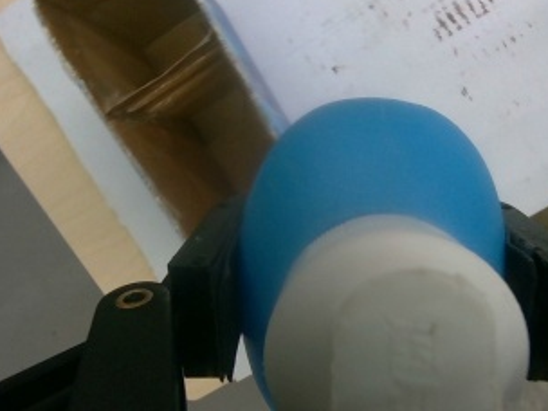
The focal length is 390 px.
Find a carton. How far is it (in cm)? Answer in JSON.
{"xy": [134, 36], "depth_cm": 38.8}
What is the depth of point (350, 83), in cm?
43.0
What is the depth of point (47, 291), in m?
1.098
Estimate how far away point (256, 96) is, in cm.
27.5
